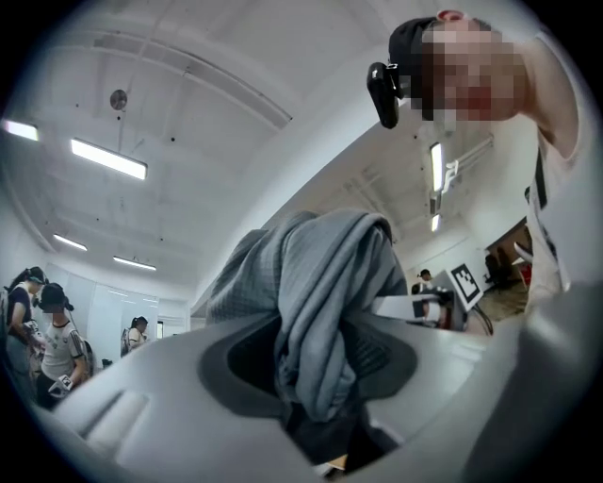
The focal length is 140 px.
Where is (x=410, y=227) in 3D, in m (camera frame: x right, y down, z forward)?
(3.888, -0.497, 4.510)

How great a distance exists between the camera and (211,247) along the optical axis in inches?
139.35

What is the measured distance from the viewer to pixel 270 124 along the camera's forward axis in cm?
140.2

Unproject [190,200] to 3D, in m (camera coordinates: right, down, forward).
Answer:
(-2.162, -0.780, 2.234)

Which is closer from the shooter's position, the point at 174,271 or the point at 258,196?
the point at 258,196

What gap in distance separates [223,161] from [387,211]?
12.596ft

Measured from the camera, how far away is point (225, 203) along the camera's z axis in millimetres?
2525

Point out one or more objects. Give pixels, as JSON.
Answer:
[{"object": "grey clothing", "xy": [325, 284]}]

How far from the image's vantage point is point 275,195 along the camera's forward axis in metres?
1.13

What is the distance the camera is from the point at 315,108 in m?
1.20

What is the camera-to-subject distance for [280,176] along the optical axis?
47.54 inches

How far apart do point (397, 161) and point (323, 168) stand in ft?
7.67

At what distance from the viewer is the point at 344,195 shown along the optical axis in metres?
2.92

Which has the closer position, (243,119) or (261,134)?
(243,119)

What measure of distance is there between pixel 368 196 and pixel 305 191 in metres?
2.42

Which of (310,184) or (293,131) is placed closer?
(310,184)

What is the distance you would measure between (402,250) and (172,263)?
831.3cm

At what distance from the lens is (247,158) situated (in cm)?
191.3
